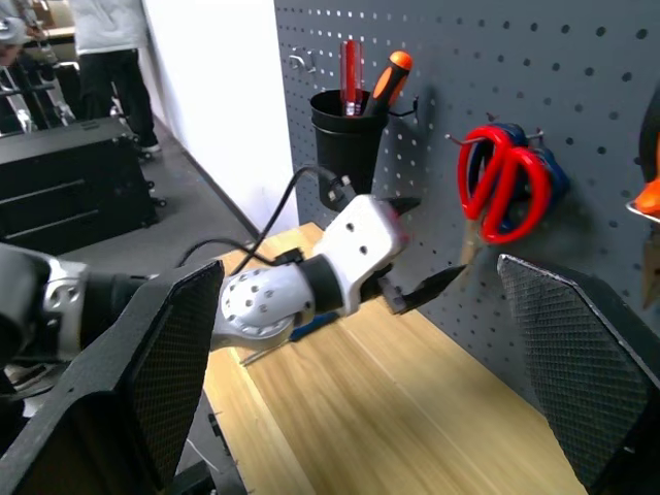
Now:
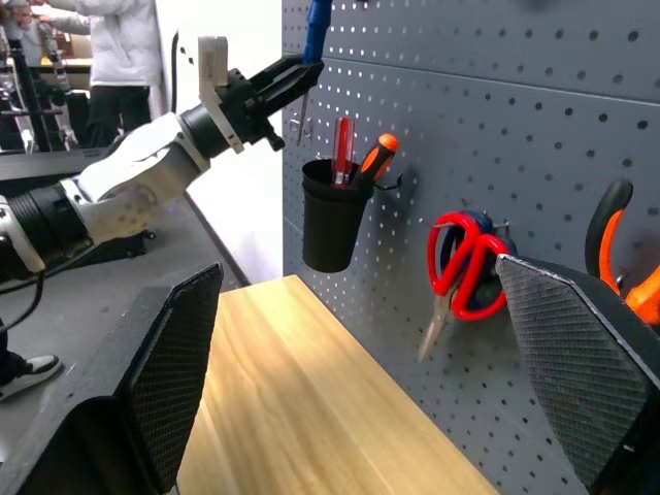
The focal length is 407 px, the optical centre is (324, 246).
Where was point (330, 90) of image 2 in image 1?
[329, 14]
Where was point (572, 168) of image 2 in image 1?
[619, 56]
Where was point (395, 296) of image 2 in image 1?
[419, 231]
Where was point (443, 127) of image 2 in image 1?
[462, 34]
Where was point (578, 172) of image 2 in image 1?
[625, 60]
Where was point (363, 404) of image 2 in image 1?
[396, 342]
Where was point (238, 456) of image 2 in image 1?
[277, 402]
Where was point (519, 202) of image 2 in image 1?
[554, 107]
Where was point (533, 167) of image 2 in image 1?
[570, 63]
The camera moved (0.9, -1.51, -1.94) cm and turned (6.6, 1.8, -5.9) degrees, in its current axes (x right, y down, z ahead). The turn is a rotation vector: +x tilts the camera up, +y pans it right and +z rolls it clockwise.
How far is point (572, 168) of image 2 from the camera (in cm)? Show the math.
Match in image 1: (619, 56)
Lens distortion: small
Corrected for the turn = (619, 56) rotated by (-6.6, -1.8, 5.9) degrees = (603, 142)
Parallax in x = 603 - 572 = 31 px
Pixels from centre = 603 - 324 = 279 px
Depth = (focal length * move right - pixels from centre * move ahead) / parallax = (407 * 0.9 - 279 * (-1.94)) / 31 = (366.3 - (-541.26)) / 31 = 907.56 / 31 = 29.3 cm
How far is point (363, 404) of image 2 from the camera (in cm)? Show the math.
Match in image 1: (396, 342)
Lens distortion: small
Corrected for the turn = (396, 342) rotated by (-6.6, -1.8, 5.9) degrees = (372, 399)
Parallax in x = 372 - 363 = 9 px, too small to triangulate
Depth by eye ≈ 51.7 cm
